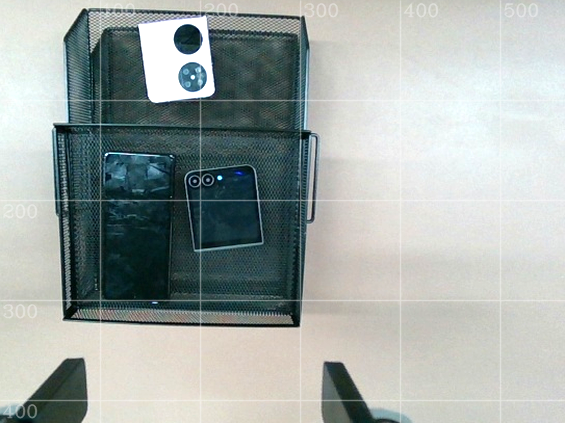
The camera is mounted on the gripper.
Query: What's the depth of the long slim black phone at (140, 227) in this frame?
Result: ~0.410 meters
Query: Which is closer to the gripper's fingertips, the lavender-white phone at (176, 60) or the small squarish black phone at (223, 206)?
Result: the small squarish black phone
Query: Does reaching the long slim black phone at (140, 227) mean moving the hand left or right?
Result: left
